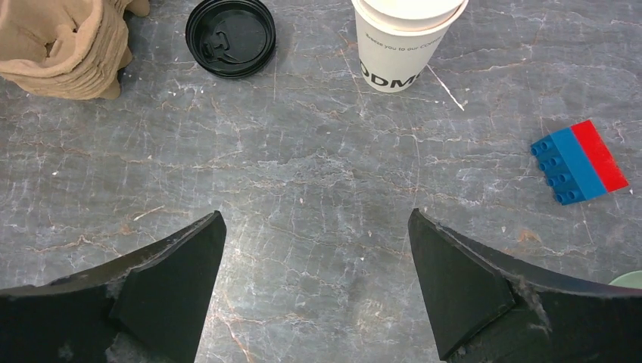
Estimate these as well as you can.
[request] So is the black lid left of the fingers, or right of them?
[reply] left
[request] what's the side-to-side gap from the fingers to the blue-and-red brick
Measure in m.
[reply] 0.224 meters to the right
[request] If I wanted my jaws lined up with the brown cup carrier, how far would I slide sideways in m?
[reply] 0.215 meters to the left
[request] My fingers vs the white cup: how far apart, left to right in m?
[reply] 0.060 meters to the right
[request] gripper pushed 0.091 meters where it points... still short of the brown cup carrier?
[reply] yep
